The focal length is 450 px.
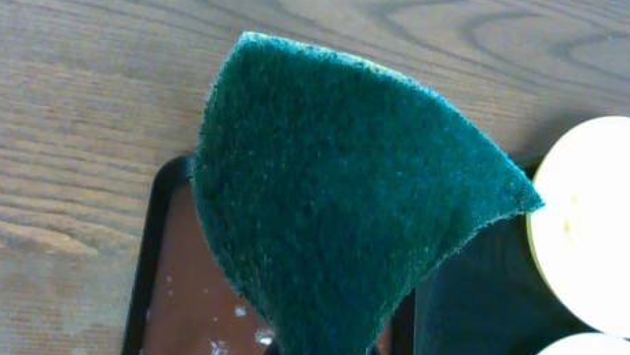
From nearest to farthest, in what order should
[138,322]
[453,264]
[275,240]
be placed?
1. [275,240]
2. [138,322]
3. [453,264]

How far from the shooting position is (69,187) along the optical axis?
322 millimetres

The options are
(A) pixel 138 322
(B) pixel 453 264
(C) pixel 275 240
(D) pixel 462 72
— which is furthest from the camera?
(D) pixel 462 72

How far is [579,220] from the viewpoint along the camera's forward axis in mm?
384

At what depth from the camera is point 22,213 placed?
31.0cm

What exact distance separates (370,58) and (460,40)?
0.329ft

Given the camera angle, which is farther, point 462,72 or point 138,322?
point 462,72

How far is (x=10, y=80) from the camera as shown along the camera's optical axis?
1.115 ft

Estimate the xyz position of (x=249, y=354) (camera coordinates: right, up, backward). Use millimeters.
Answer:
(-45, -123, -305)

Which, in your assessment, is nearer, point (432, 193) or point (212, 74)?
point (432, 193)

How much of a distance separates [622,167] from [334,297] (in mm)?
446

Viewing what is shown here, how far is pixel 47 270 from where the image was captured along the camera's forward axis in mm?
301

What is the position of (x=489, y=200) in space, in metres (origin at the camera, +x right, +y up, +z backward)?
(0.029, -0.004, -0.073)

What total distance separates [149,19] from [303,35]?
5.16 inches

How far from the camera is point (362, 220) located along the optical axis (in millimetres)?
66

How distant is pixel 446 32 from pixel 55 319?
1.351ft

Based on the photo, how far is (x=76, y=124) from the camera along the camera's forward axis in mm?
339

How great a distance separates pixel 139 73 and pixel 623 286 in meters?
0.442

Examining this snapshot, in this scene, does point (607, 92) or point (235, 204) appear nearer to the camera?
point (235, 204)

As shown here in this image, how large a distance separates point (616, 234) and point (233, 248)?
1.408 ft

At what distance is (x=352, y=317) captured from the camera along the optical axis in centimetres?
6.7

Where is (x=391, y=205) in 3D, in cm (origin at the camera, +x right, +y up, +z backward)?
(1.1, -0.4, -6.7)

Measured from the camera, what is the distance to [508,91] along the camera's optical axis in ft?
1.426
